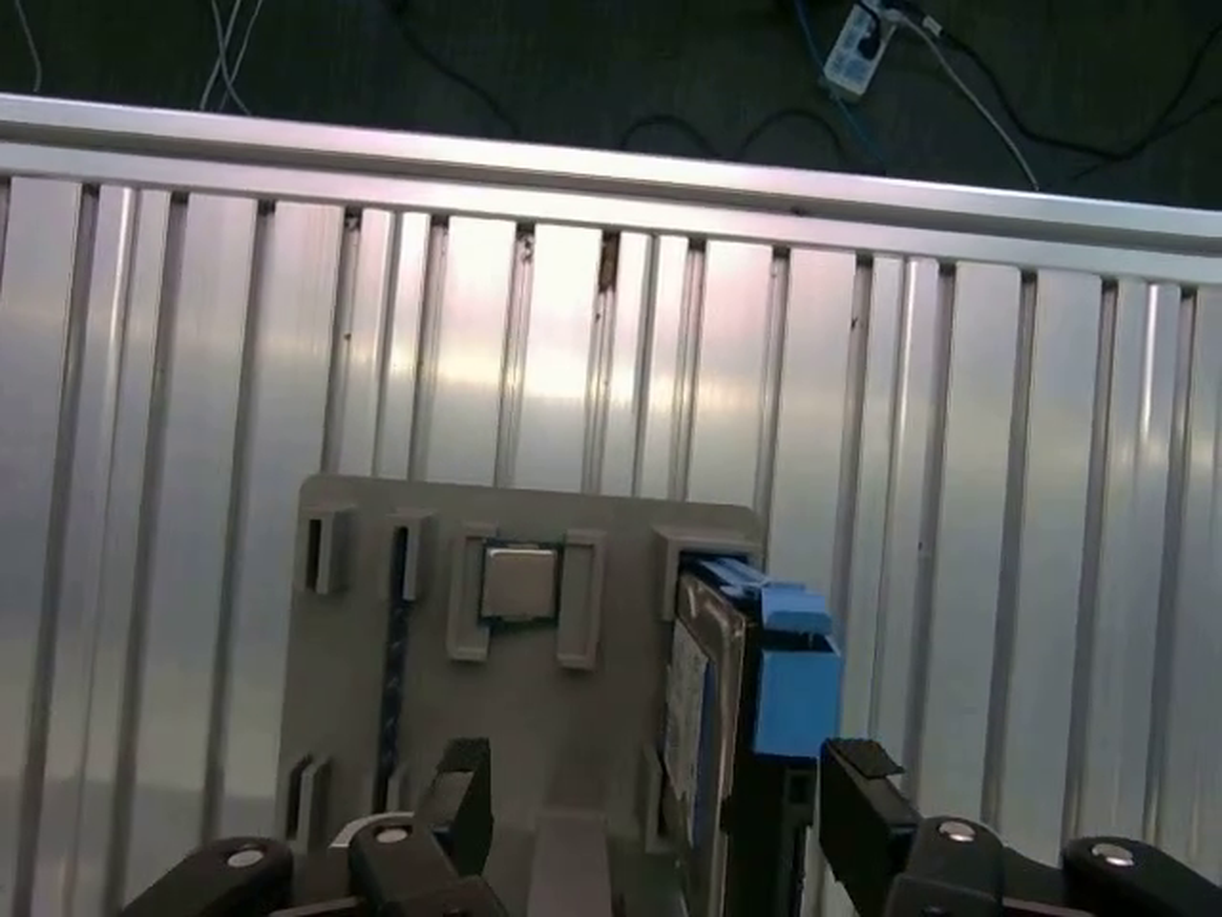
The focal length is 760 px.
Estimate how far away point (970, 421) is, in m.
0.357
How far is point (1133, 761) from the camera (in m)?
0.354
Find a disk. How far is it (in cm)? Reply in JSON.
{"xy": [711, 707], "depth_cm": 22.3}
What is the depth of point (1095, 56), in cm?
123.7
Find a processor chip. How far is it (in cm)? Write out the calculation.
Pixel: (518, 579)
Opposite edges: (516, 621), (523, 546)
Size in pixels = sqrt((523 - 516)^2 + (621 - 546)^2) = 75 px
Physical size ≈ 3.2 cm
Depth = focal length * physical size / size in pixels = 760 * 3.2 / 75 = 32.4 cm
